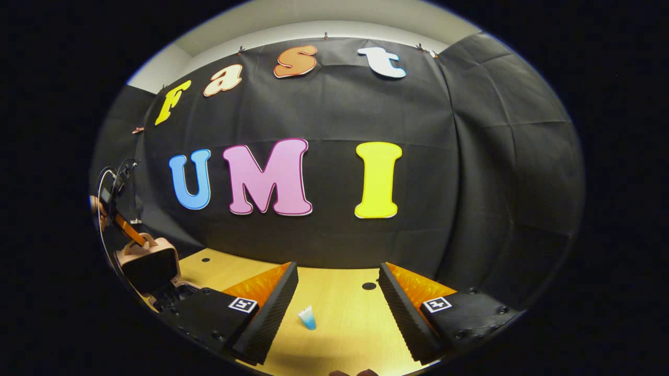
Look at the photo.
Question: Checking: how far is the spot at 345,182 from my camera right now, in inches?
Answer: 23.1 inches

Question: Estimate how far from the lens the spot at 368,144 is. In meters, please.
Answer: 0.563 meters

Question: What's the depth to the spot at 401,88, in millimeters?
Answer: 519 millimeters

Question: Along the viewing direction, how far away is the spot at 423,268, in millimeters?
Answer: 650 millimeters

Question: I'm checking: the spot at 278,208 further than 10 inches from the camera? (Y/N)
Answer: Y

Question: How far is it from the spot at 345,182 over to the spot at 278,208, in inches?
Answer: 10.8 inches

